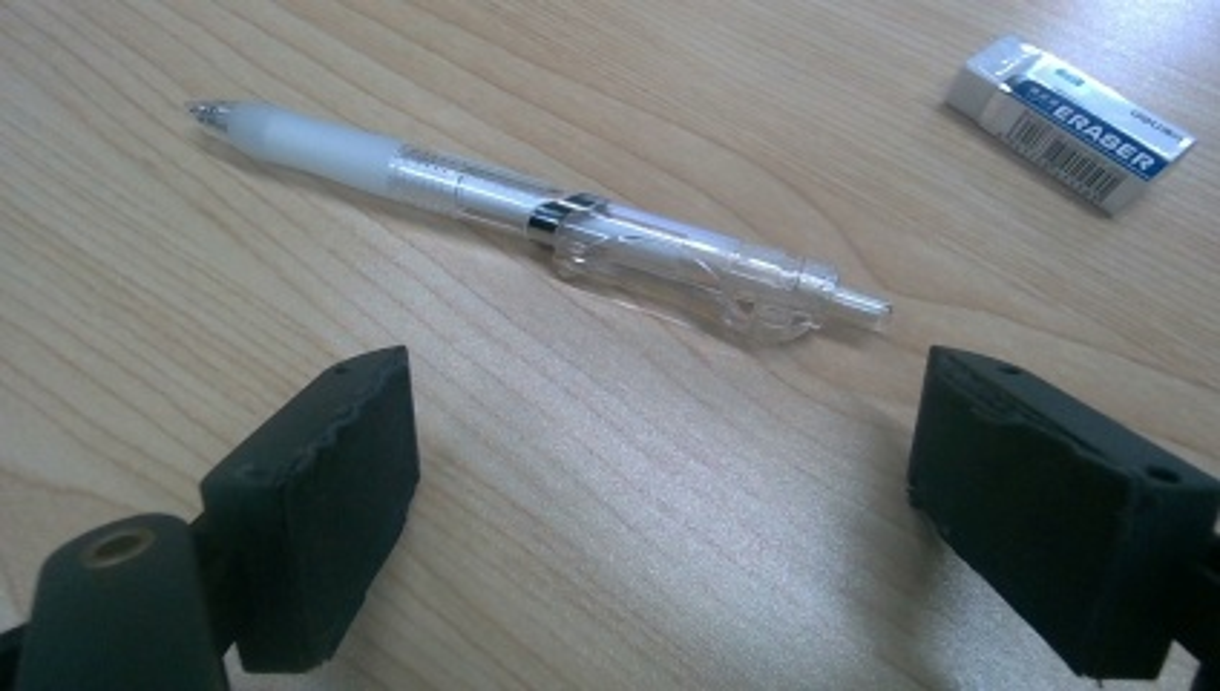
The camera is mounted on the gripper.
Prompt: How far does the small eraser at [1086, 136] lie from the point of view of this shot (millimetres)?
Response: around 123mm

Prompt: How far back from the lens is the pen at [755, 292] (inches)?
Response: around 4.3in

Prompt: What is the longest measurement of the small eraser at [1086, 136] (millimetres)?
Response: around 43mm

